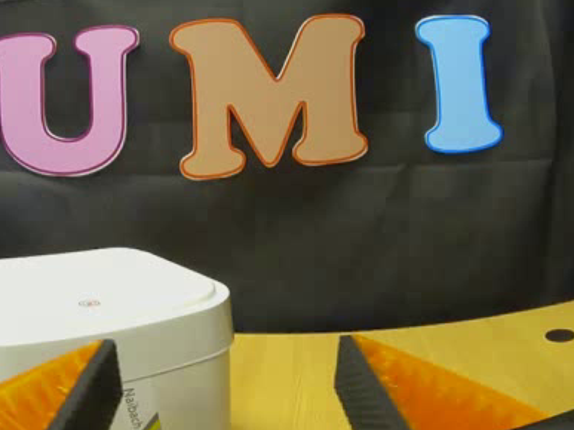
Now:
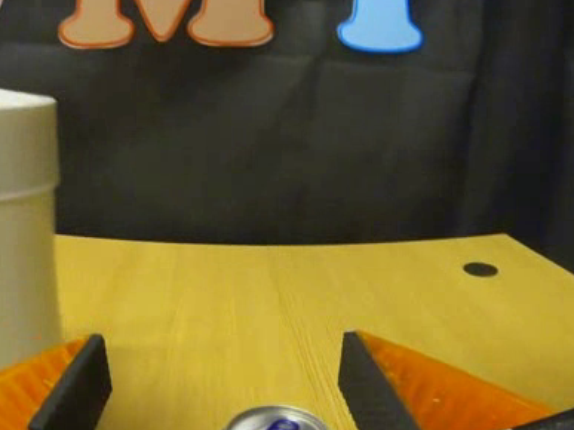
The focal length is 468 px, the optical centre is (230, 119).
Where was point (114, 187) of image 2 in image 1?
[242, 294]
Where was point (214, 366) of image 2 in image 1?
[331, 429]
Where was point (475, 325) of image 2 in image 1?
[548, 386]
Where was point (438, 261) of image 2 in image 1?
[523, 331]
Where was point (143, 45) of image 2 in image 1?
[254, 171]
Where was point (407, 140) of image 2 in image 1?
[495, 225]
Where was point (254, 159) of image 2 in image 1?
[361, 258]
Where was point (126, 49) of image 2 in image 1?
[240, 176]
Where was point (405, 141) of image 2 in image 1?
[494, 227]
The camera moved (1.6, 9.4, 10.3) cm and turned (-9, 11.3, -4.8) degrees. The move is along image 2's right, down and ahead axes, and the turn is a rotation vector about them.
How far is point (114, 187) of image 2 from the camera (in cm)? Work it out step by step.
Same point in image 1: (242, 294)
Lens distortion: too large to triangulate
Depth ≈ 72.0 cm
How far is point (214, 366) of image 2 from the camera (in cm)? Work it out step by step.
Same point in image 1: (331, 429)
Lens distortion: too large to triangulate
Depth ≈ 37.3 cm
